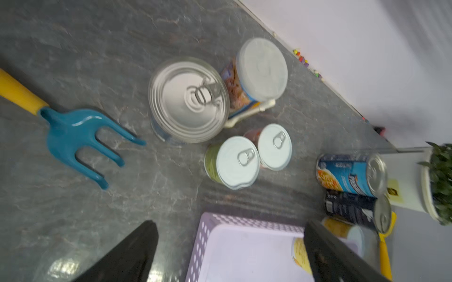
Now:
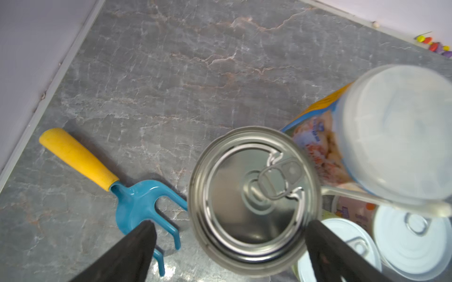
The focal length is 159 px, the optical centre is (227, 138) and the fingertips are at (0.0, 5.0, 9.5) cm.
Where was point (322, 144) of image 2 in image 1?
[231, 76]
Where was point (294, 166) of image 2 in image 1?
[217, 87]
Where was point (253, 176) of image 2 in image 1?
[192, 89]
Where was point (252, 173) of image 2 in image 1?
[191, 87]
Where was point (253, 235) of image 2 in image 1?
[191, 122]
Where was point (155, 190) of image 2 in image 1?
[94, 120]
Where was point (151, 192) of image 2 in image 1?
[90, 122]
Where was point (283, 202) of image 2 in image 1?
[209, 107]
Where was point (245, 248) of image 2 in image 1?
[186, 129]
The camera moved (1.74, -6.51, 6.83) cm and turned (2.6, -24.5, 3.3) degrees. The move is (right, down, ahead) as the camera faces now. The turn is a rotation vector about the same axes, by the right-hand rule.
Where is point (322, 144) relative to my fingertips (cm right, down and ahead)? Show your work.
In image 1: (231, 76)
Lens distortion: small, but non-square pixels can throw off triangulation
Depth ≈ 10.1 cm
Right of the camera = (x - centre x) · depth / focal length = (322 - 227) · 10.1 / 159 = 6.0 cm
Down from the camera = (y - centre y) · depth / focal length = (144 - 138) · 10.1 / 159 = 0.4 cm
Offset = (right, down, depth) - fingertips = (6.0, 0.4, 10.1) - (0.0, 5.0, 9.5) = (6.0, -4.6, 0.6) cm
Is that point where the fingertips would close? no
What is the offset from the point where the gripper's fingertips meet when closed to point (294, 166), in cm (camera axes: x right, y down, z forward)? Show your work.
In image 1: (217, 87)
Lens distortion: small, but non-square pixels can throw off triangulation
Depth ≈ 10.5 cm
Right of the camera ≈ 4.4 cm
Down from the camera ≈ 1.7 cm
Offset = (right, down, depth) - fingertips = (4.4, 1.7, 10.5) - (0.0, 5.0, 9.5) = (4.4, -3.3, 1.0) cm
Is that point where the fingertips would close? no
